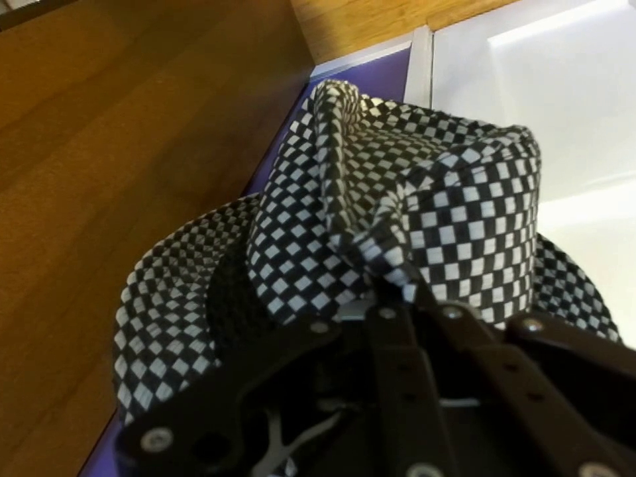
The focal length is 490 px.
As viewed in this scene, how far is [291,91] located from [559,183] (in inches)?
31.91

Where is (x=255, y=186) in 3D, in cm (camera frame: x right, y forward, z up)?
(-12.5, 96.1, 10.3)

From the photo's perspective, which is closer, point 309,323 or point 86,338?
point 309,323

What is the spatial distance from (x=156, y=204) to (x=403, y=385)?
2.142 ft

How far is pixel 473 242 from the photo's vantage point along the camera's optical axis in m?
0.167

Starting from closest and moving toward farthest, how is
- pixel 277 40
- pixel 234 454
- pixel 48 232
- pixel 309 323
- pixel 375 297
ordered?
pixel 234 454
pixel 309 323
pixel 375 297
pixel 48 232
pixel 277 40

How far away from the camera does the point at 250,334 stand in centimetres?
16.6

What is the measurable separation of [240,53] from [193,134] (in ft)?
1.034

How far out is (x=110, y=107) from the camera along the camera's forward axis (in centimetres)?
64.4

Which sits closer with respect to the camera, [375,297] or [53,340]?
[375,297]

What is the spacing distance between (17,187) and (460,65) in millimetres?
907

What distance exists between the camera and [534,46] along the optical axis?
1031mm

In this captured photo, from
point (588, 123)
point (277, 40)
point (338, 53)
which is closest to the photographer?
point (588, 123)

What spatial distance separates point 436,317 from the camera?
12.8 centimetres

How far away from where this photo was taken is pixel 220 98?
92.7 cm

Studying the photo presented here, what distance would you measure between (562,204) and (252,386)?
23.19 inches

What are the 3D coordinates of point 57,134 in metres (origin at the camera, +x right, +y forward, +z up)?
(-0.302, 0.556, 0.120)

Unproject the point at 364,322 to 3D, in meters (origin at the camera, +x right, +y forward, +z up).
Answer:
(0.012, 0.125, -0.022)

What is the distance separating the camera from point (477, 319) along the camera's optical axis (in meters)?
0.126

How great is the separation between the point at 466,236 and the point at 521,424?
0.301ft

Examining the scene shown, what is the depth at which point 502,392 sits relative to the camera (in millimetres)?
91

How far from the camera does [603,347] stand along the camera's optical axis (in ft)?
0.370

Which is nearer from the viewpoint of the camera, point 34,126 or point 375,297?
point 375,297
